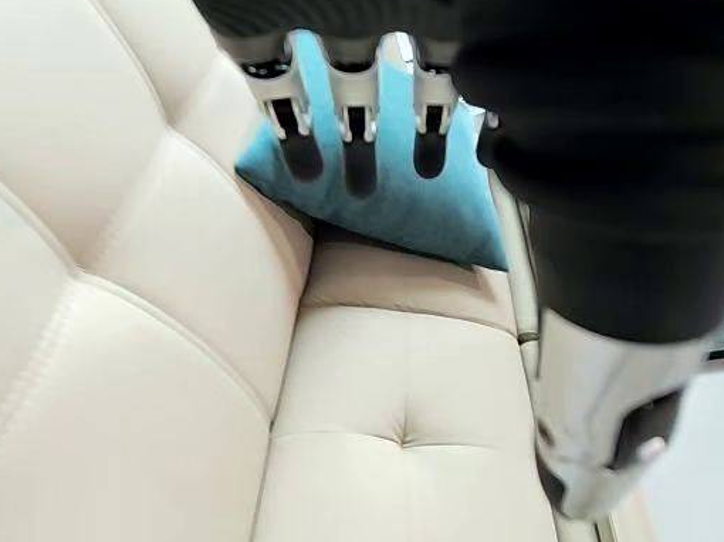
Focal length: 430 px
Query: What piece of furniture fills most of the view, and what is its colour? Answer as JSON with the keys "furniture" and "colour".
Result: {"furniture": "sofa", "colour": "cream"}
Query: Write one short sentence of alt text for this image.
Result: A robot hand reaches over a cream sofa toward a blue pillow.
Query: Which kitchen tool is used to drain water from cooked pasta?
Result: a colander
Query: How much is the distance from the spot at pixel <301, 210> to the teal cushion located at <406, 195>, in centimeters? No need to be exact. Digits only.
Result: 16
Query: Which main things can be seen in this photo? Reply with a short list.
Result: sofa, pillow, robot gripper
